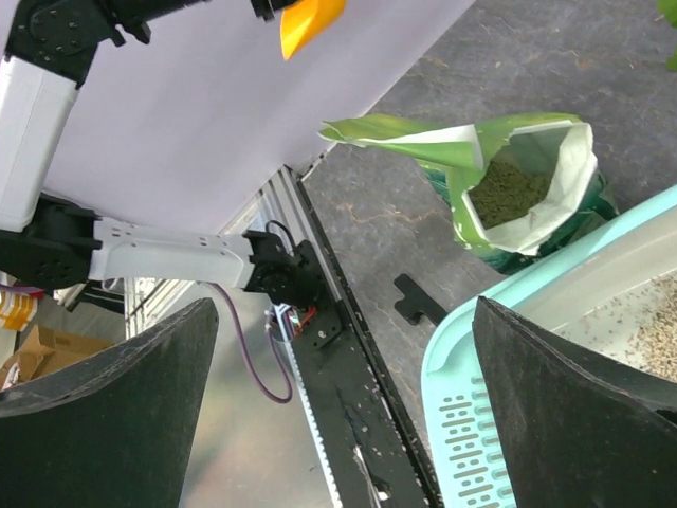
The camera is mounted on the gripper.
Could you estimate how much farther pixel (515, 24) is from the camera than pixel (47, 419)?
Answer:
603 millimetres
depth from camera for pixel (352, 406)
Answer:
617 millimetres
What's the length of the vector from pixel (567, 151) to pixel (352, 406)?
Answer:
426 millimetres
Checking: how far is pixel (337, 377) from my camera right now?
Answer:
651 millimetres
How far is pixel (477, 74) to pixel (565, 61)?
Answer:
130 millimetres
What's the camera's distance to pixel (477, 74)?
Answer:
684 millimetres
